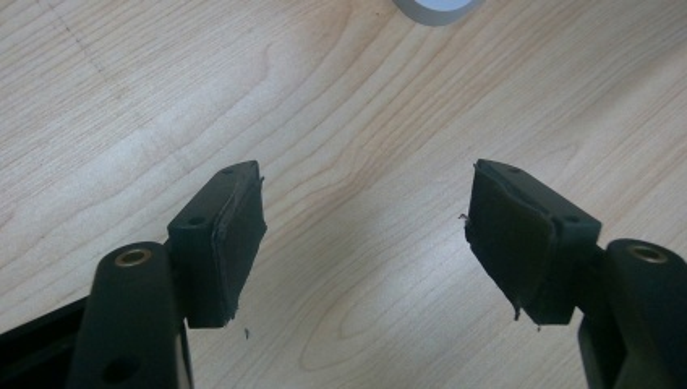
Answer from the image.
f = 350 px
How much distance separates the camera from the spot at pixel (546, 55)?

around 18.6 cm

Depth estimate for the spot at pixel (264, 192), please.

around 16.3 cm

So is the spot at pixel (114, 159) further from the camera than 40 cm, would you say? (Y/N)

N

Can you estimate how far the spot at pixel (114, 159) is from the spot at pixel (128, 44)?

around 5.6 cm

